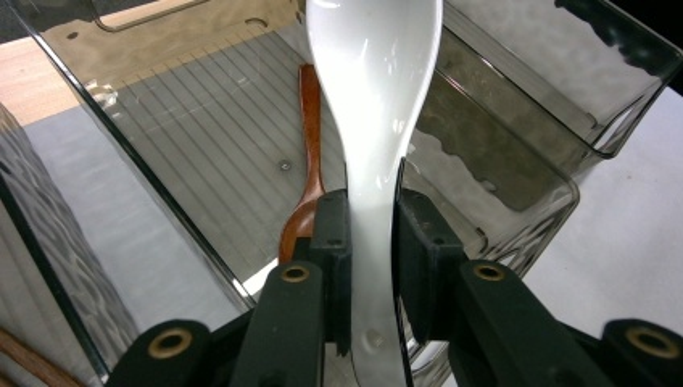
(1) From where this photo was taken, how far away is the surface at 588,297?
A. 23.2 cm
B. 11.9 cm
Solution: A
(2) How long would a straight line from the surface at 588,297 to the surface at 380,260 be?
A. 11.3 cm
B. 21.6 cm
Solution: B
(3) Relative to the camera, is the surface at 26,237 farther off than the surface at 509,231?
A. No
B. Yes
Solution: A
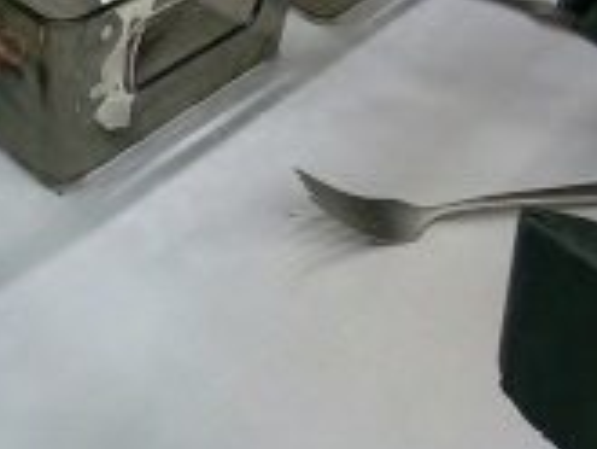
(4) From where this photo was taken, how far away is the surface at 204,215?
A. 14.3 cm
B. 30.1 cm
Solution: B
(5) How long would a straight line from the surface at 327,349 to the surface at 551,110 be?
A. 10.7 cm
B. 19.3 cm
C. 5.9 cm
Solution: B
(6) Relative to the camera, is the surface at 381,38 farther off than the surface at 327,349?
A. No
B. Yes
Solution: B
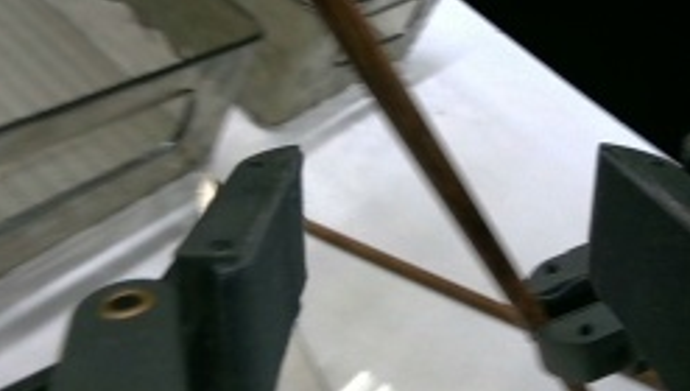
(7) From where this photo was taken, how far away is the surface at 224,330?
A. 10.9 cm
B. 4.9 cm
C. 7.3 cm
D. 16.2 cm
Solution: C
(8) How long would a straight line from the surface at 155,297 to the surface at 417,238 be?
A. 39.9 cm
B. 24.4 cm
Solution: B
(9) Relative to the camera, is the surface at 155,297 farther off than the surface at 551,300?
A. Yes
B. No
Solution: B
